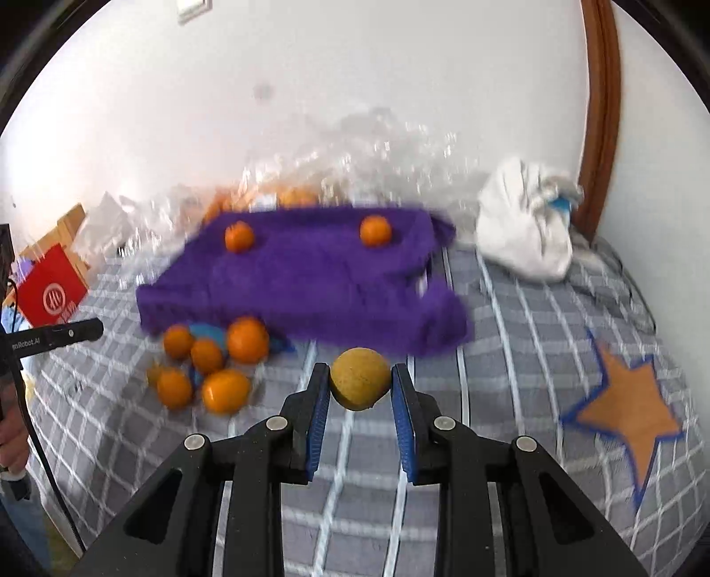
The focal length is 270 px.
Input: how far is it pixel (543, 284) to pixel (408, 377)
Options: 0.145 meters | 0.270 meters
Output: 0.270 meters
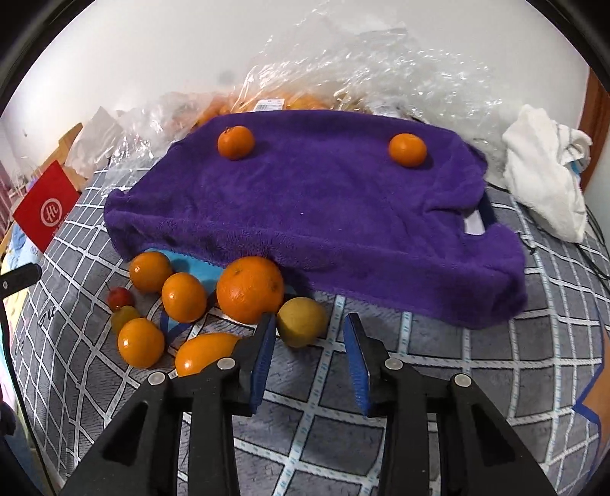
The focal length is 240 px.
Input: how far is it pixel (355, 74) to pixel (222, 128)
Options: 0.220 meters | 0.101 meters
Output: 0.220 meters
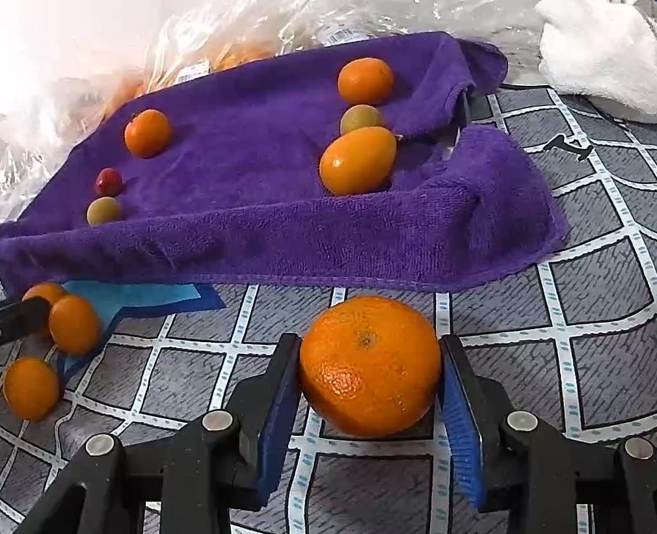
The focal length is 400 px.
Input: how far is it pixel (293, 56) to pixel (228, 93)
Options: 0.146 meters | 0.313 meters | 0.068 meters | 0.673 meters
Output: 0.068 meters
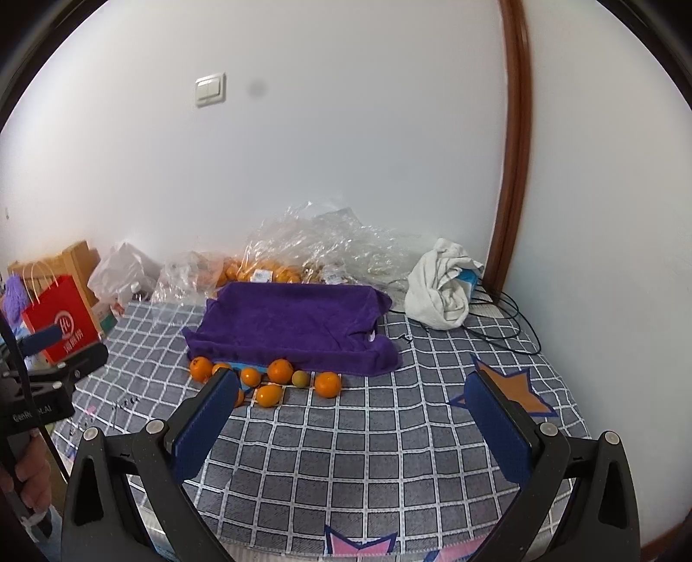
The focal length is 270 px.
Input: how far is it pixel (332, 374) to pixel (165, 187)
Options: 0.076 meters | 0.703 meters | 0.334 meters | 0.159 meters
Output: 0.703 meters
